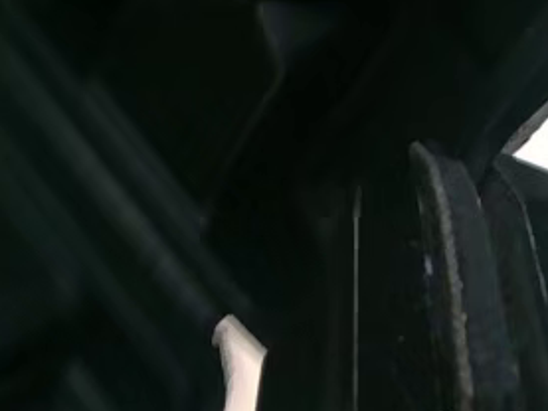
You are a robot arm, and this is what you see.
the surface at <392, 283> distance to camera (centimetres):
6
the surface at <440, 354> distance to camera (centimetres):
6
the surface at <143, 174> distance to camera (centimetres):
13
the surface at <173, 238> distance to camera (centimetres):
13
